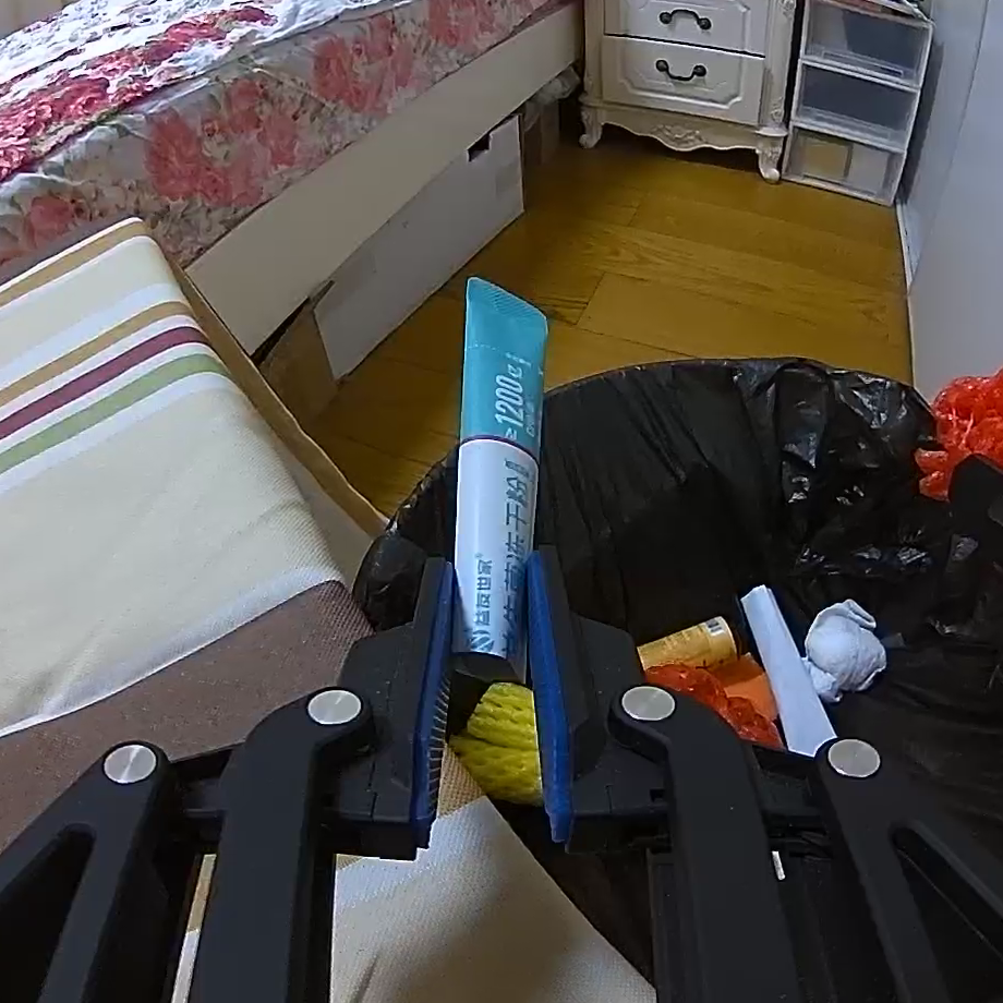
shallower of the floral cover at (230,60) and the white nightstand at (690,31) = floral cover
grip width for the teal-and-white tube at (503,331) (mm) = 16
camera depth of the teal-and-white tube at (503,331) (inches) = 6
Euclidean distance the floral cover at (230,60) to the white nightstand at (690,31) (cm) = 116
